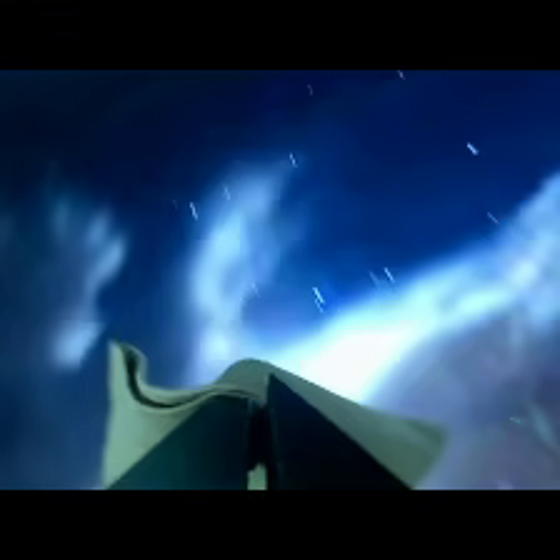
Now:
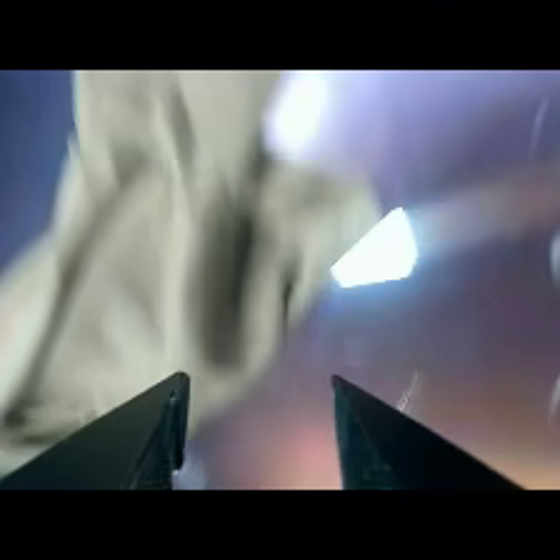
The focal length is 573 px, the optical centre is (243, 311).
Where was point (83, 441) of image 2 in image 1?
on the gripper
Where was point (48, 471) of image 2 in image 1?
on the gripper
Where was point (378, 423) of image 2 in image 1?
on the gripper
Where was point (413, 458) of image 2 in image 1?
on the gripper
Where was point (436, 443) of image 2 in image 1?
on the gripper
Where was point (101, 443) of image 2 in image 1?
on the gripper
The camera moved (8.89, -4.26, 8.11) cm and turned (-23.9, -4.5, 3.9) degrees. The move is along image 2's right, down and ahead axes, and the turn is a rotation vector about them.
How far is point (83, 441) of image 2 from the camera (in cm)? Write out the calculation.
Same point in image 1: it moves with the camera, so can't triangulate
Depth by eye ≈ 11.7 cm
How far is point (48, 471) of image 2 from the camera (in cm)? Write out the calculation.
Same point in image 1: it moves with the camera, so can't triangulate
Depth by eye ≈ 10.5 cm
